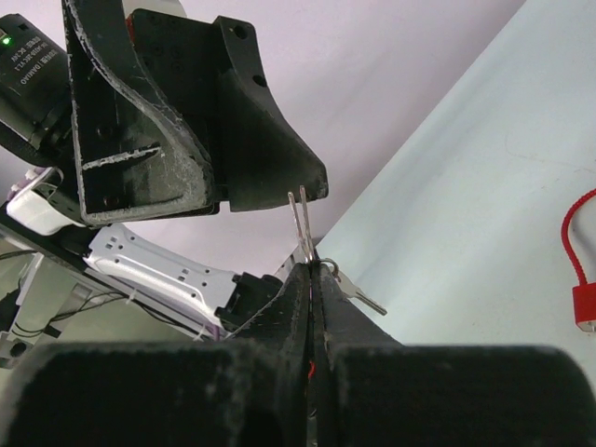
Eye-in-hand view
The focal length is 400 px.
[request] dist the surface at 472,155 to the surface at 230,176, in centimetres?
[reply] 43.5
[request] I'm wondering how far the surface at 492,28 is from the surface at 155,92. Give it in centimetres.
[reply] 78.7
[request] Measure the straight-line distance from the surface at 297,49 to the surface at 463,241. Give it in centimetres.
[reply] 45.4
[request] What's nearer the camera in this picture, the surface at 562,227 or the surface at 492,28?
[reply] surface at 562,227
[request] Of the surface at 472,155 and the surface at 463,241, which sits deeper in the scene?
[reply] surface at 472,155
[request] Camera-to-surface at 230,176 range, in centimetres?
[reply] 20.3
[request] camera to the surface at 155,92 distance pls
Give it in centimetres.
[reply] 14.6
